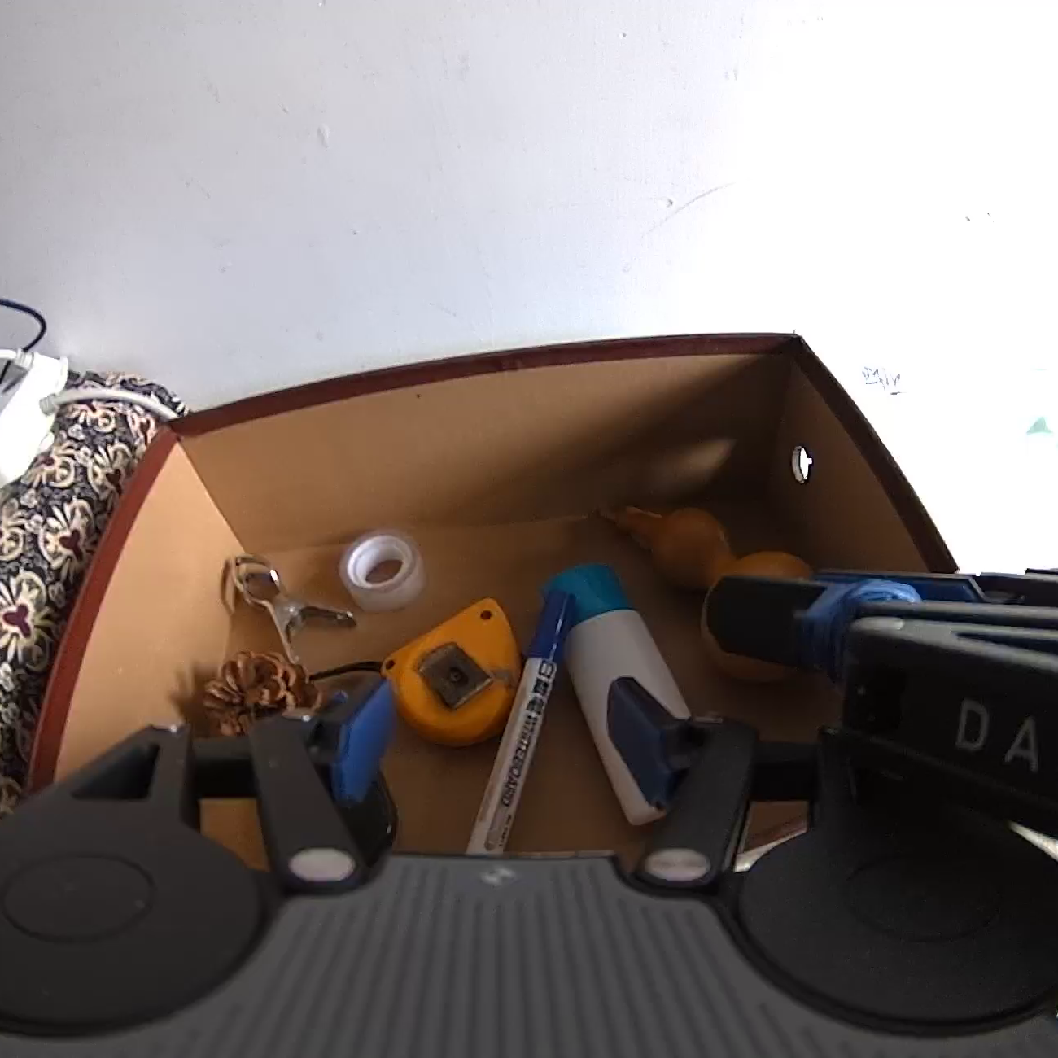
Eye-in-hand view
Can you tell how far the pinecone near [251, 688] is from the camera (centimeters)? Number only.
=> 24.8
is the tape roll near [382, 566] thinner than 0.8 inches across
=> No.
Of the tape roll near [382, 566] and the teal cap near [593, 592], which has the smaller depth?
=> teal cap
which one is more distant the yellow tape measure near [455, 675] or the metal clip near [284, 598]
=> metal clip
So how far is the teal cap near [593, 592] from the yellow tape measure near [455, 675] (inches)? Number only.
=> 3.0
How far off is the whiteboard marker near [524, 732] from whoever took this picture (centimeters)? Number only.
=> 23.9
